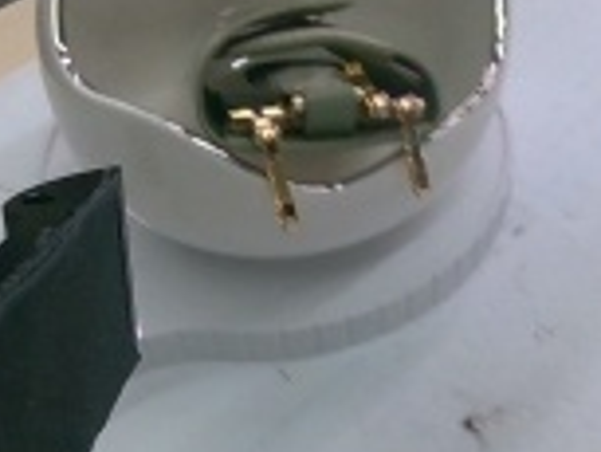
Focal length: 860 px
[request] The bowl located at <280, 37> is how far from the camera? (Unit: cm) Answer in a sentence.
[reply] Along the camera's viewing axis, the bowl located at <280, 37> is 21.8 cm out.
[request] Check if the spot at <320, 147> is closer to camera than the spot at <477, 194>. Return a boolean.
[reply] True
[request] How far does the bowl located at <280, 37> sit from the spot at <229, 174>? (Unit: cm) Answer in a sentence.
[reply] The straight-line distance between the spot at <229, 174> and the bowl located at <280, 37> is 3.9 cm.
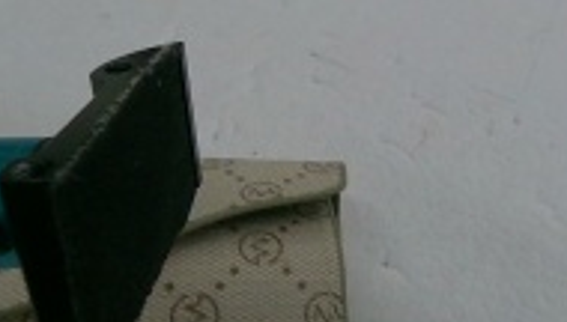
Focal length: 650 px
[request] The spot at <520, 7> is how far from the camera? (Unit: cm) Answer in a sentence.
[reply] Along the camera's viewing axis, the spot at <520, 7> is 22.0 cm out.
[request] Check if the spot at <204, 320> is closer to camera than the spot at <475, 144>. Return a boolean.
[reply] True
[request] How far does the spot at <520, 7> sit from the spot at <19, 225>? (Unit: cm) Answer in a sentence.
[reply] The straight-line distance between the spot at <19, 225> and the spot at <520, 7> is 19.5 cm.
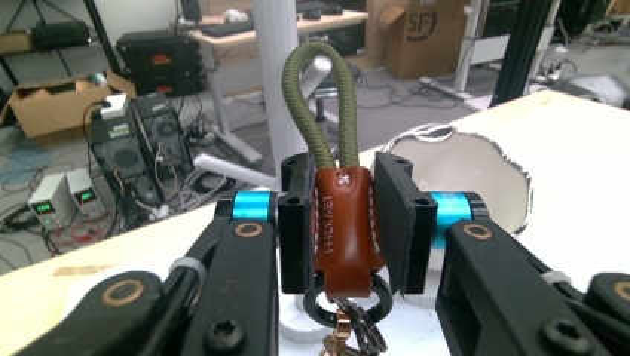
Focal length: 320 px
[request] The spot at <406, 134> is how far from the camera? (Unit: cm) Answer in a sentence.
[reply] Along the camera's viewing axis, the spot at <406, 134> is 28.2 cm out.
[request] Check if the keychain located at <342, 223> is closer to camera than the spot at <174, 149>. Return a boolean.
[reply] True
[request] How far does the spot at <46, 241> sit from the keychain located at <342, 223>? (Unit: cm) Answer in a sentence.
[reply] The straight-line distance between the keychain located at <342, 223> and the spot at <46, 241> is 159.7 cm.
